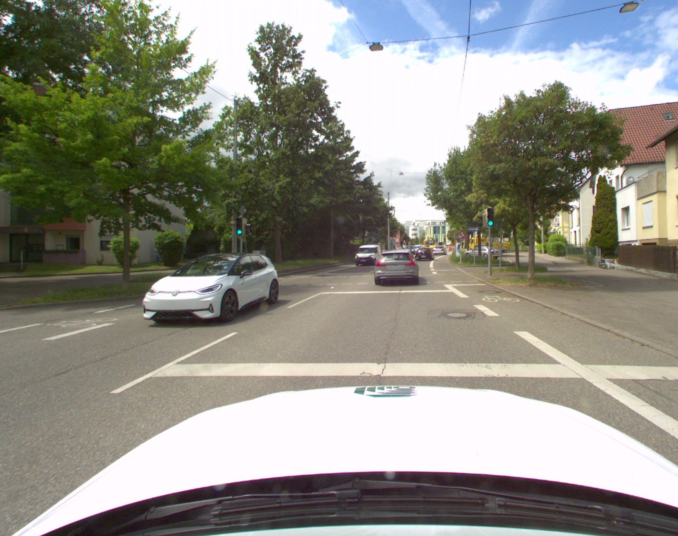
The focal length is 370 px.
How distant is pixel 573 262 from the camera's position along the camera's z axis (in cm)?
2963

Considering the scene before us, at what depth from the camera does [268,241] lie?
3655cm

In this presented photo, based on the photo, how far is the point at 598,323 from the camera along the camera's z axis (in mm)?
6742

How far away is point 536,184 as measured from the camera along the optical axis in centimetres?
1274

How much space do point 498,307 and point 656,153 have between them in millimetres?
27810

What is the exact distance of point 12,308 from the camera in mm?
12046

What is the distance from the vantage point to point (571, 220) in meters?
49.3

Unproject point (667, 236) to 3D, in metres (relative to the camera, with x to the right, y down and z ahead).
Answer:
(19.22, -1.78, 19.77)

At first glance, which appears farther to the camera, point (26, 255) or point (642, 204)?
point (26, 255)

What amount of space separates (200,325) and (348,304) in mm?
3766

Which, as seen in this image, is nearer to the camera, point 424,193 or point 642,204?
point 642,204

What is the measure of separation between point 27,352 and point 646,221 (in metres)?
29.6

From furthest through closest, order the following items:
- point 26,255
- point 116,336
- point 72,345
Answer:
point 26,255 > point 116,336 > point 72,345

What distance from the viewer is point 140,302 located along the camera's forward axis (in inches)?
519

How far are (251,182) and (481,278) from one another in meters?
15.1

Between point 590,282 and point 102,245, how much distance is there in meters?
33.0

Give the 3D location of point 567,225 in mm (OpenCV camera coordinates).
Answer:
(37153, -6808, 56400)

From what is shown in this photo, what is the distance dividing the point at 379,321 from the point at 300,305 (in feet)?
11.3

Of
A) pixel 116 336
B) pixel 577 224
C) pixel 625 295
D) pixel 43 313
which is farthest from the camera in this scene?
pixel 577 224

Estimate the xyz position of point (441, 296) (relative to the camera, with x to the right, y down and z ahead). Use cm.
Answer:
(324, 86, 1138)

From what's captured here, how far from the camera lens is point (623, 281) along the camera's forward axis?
1328 cm

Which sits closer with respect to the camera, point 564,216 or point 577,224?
point 577,224

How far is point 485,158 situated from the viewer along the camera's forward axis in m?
12.6
